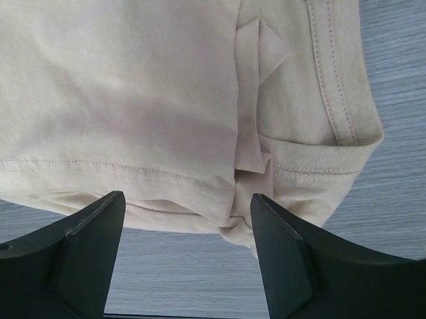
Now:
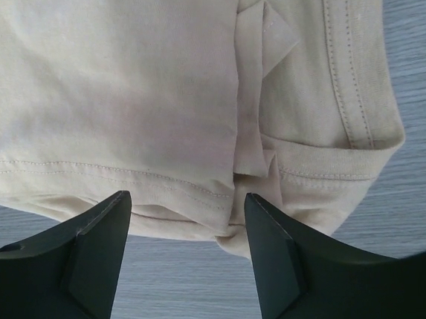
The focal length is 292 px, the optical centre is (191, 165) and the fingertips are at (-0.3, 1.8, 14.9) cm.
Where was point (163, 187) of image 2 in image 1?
[171, 183]
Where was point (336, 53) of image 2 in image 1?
[322, 63]
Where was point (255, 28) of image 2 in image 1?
[252, 42]
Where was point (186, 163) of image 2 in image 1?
[193, 160]
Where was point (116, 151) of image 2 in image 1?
[129, 151]
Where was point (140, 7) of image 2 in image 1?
[152, 24]
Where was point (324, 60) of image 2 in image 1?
[312, 69]
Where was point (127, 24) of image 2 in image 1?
[141, 39]
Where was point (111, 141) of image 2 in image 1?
[125, 141]
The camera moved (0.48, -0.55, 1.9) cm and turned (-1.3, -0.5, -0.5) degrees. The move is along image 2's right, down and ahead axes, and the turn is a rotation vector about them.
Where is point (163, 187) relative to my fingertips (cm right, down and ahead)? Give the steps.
Same point in image 1: (171, 183)
Lens distortion: small
With the camera's turn undone = (171, 183) rotated by (1.3, 0.5, 0.5) degrees = (173, 176)
Shift in y = 176 − 187 = -11 px
Pixels from centre = 176 − 165 = 11 px
Depth = (focal length × move down − pixels from centre × move ahead) ÷ shift = (292 × (-0.55) − 11 × 1.9) ÷ (-11) = (-160.6 − 20.9) ÷ (-11) = -181.5 ÷ (-11) = 16.5 cm
Right of the camera = (x − centre x) × depth ÷ focal length = (163 − 191) × 16.5 ÷ 292 = -1.6 cm
Down from the camera = (y − centre y) × depth ÷ focal length = (187 − 165) × 16.5 ÷ 292 = 1.2 cm
Offset = (right, down, depth) − fingertips = (-1.6, 1.2, 16.5) − (-0.3, 1.8, 14.9) = (-1.3, -0.6, 1.6) cm
Between the fingers? maybe
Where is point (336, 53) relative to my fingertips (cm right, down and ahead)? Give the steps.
Same point in image 1: (322, 63)
Lens distortion: small
With the camera's turn undone = (322, 63) rotated by (1.3, 0.5, 0.5) degrees = (327, 56)
Shift in x = 327 − 336 = -9 px, too small to triangulate
Estimated depth ≈ 13.5 cm
Right of the camera = (x − centre x) × depth ÷ focal length = (336 − 191) × 13.5 ÷ 292 = 6.7 cm
Down from the camera = (y − centre y) × depth ÷ focal length = (53 − 165) × 13.5 ÷ 292 = -5.2 cm
Offset = (right, down, depth) − fingertips = (6.7, -5.2, 13.5) − (-0.3, 1.8, 14.9) = (7.0, -7.0, -1.4) cm
Between the fingers? no
